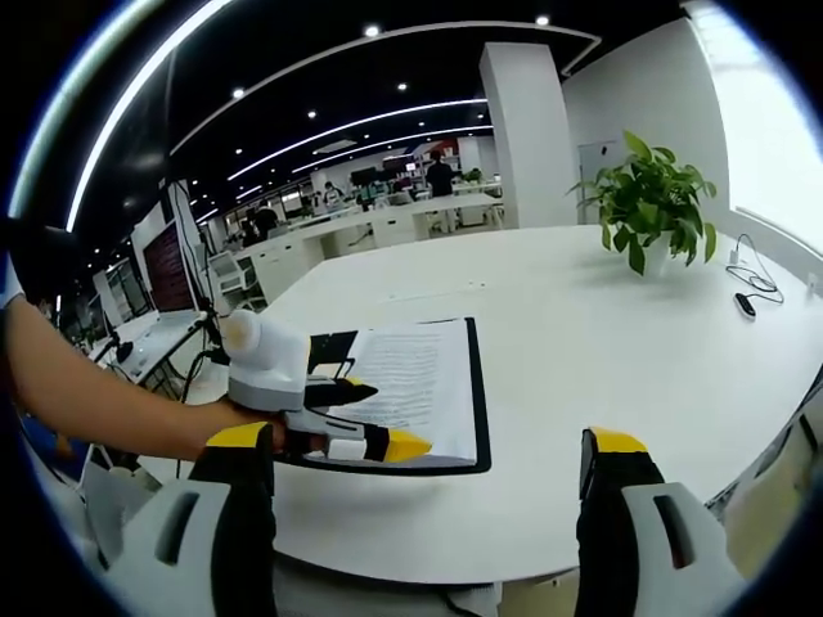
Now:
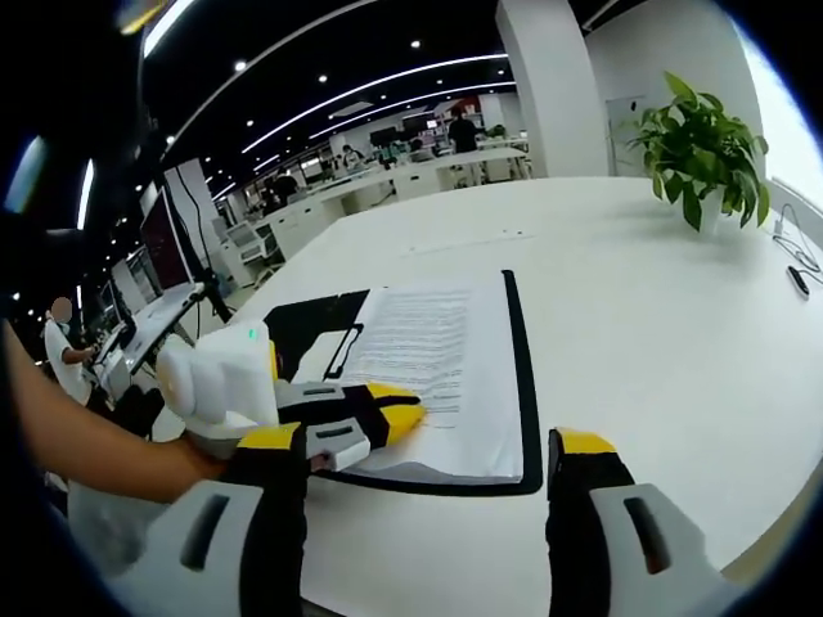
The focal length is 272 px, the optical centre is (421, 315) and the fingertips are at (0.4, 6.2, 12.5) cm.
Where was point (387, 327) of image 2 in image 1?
[374, 360]
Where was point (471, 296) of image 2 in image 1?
[440, 338]
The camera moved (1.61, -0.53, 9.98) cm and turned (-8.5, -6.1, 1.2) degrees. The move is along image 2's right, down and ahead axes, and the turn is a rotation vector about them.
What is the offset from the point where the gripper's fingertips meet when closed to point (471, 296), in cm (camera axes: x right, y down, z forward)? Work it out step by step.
Match in image 1: (440, 338)
Lens distortion: small
Without the rotation = (440, 338) rotated by (8.5, 6.1, -1.2) degrees = (469, 297)
Shift in x = 469 - 471 = -2 px, too small to triangulate
Depth by eye ≈ 35.5 cm
Right of the camera = (x - centre x) · depth / focal length = (471 - 421) · 35.5 / 272 = 6.5 cm
Down from the camera = (y - centre y) · depth / focal length = (296 - 315) · 35.5 / 272 = -2.5 cm
Offset = (right, down, depth) - fingertips = (6.5, -2.5, 35.5) - (0.4, 6.2, 12.5) = (6.1, -8.7, 23.0) cm
Between the fingers? no
